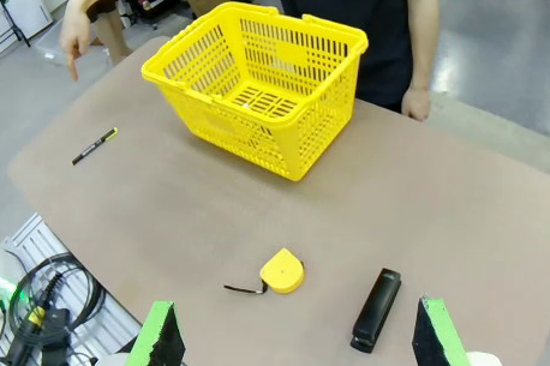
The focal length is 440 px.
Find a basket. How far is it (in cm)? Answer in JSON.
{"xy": [259, 82], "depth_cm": 94.6}
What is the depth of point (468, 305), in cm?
57.8
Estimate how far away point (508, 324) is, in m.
0.547
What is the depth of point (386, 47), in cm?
92.0
